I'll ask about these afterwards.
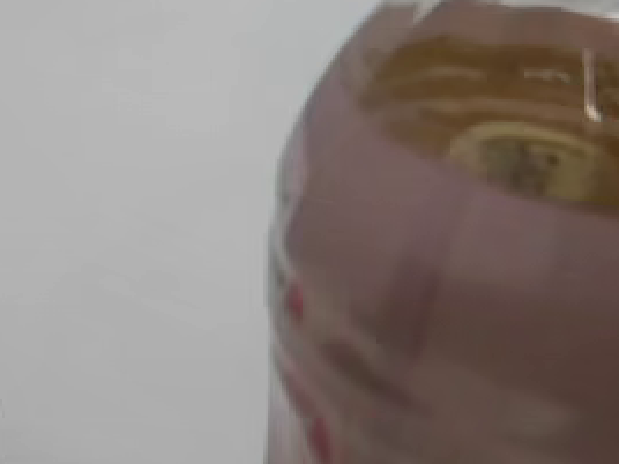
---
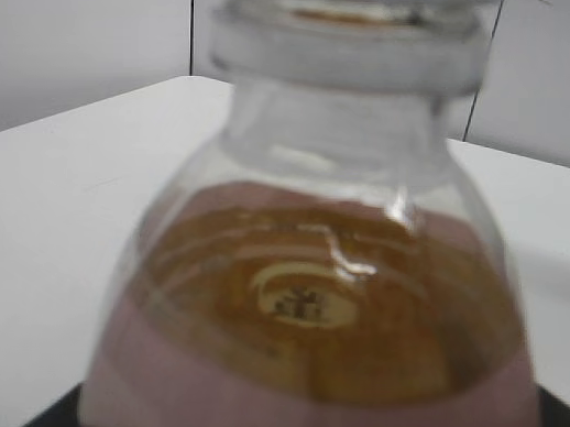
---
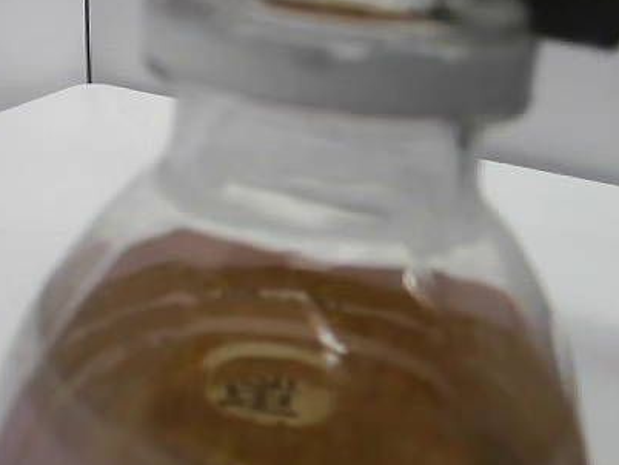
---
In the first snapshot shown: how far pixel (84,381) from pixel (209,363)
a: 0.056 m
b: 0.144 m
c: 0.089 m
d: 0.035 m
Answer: d
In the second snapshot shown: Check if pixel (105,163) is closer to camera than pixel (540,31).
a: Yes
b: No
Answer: a
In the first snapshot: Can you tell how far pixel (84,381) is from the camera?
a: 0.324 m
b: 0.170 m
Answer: a
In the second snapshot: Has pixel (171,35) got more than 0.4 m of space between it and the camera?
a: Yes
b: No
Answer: a
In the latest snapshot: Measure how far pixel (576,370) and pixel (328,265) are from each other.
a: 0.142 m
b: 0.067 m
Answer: a
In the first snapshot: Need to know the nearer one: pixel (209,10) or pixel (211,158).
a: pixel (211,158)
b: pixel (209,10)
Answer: a
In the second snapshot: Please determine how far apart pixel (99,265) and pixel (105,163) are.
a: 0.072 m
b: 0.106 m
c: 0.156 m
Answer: c
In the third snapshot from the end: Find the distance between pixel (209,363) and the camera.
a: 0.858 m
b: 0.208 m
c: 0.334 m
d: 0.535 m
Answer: c
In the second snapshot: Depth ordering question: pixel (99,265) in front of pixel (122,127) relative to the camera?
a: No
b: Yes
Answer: b
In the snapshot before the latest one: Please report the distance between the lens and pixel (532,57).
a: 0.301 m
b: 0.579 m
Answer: b
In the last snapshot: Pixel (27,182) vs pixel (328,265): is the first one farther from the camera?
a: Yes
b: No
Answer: a
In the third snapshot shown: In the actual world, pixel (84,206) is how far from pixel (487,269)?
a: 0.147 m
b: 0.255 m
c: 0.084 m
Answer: b
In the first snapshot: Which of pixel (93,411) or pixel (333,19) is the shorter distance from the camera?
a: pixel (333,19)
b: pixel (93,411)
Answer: b
